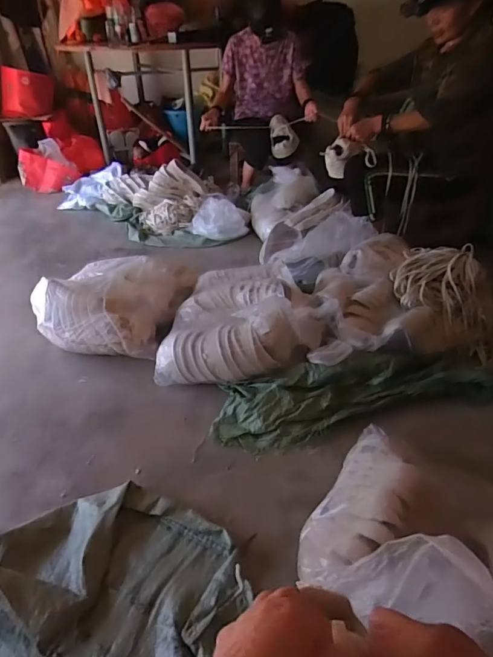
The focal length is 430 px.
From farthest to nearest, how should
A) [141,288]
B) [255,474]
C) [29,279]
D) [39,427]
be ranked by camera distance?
1. [29,279]
2. [141,288]
3. [39,427]
4. [255,474]

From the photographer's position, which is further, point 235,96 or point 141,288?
point 235,96

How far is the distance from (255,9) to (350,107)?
857 millimetres

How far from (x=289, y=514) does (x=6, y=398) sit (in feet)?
2.858

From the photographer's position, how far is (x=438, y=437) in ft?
4.261

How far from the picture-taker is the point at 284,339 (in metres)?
1.161

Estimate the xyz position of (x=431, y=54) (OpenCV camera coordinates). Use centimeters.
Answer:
(66.8, -99.4, 155.2)

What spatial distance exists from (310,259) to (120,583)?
4.120 ft

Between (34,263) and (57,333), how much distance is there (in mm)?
899

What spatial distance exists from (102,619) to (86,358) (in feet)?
2.600

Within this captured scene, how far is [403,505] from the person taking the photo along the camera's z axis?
28.81 inches

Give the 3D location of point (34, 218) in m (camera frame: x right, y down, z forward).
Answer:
(-1.196, -0.621, 2.414)

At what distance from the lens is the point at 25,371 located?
4.459ft

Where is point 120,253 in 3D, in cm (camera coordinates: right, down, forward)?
(-61.1, -36.5, 208.0)

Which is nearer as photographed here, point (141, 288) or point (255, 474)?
point (255, 474)

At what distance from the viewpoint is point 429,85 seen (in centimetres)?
156.5

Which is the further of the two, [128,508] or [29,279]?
[29,279]

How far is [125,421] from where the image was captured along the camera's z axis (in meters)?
1.140

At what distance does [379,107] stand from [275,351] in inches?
53.32

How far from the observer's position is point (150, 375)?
4.206 feet

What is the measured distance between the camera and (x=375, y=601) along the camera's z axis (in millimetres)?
497

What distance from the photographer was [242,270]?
4.866ft

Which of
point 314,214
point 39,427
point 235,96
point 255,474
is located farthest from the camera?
point 235,96
